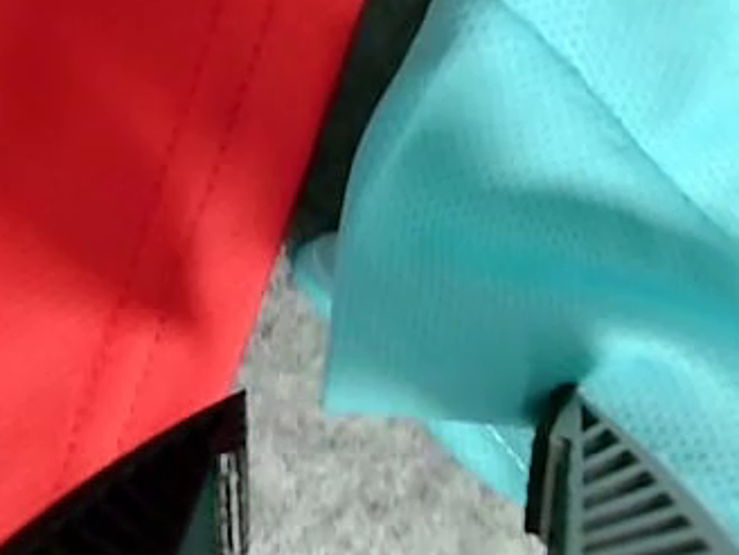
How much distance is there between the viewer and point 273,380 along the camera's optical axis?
0.14 metres

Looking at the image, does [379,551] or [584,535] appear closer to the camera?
[584,535]

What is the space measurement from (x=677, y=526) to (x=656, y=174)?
2.18 inches

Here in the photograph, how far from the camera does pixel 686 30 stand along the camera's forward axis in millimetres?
136

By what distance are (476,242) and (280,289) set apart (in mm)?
27

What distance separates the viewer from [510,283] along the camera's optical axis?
0.440 feet

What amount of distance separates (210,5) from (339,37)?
17 millimetres

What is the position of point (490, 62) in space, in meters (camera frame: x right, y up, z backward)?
(0.015, 0.028, -0.133)

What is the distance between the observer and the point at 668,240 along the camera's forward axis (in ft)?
0.46

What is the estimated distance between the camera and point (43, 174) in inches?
5.09

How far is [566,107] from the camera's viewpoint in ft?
0.45

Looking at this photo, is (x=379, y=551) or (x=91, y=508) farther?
(x=379, y=551)

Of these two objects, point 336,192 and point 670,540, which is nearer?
point 670,540

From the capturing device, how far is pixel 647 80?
0.14 m

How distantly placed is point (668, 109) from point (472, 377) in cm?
4.4

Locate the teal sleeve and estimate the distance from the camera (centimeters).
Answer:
(701, 183), 14.3 centimeters

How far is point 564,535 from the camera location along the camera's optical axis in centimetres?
10.2

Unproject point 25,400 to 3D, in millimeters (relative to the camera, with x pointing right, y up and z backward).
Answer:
(-47, -17, -136)
